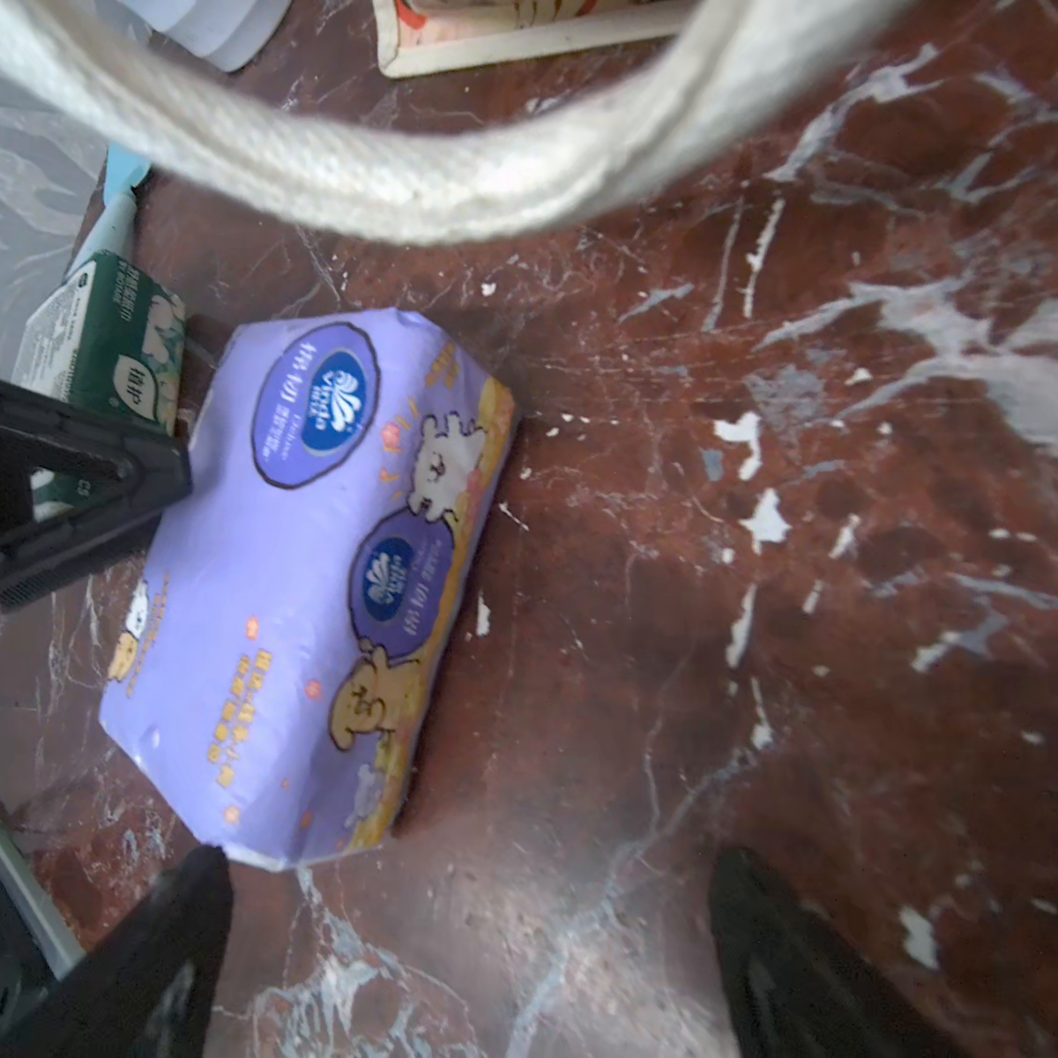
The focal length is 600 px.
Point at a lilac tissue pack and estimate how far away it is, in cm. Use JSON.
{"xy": [304, 570], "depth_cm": 14.8}
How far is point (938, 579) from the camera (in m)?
0.124
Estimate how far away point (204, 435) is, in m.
0.189
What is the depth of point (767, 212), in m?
0.164
